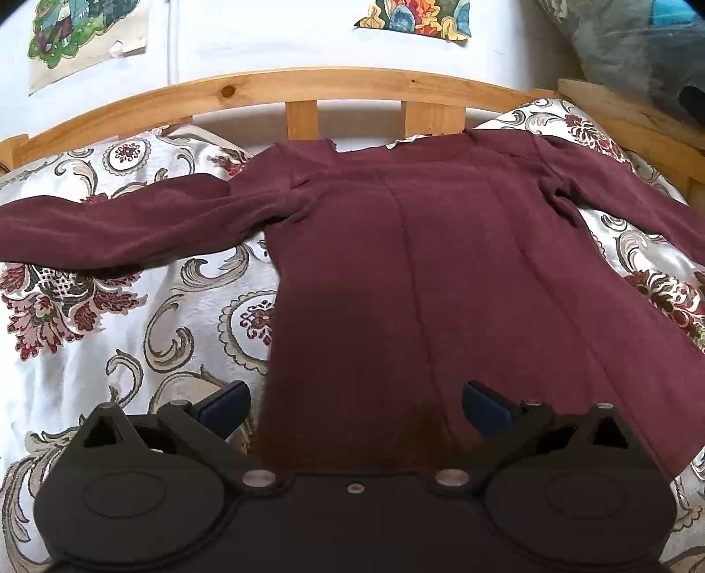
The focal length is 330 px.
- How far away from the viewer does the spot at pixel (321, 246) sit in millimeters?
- 273mm
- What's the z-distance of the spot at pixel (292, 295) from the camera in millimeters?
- 232mm
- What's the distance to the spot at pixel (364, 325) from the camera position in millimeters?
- 211mm
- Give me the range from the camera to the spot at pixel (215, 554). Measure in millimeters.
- 37mm
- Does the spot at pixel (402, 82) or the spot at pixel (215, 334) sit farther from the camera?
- The spot at pixel (402, 82)
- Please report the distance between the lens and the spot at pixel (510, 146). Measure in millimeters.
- 374mm
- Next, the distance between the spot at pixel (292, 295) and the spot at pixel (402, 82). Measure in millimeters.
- 413mm
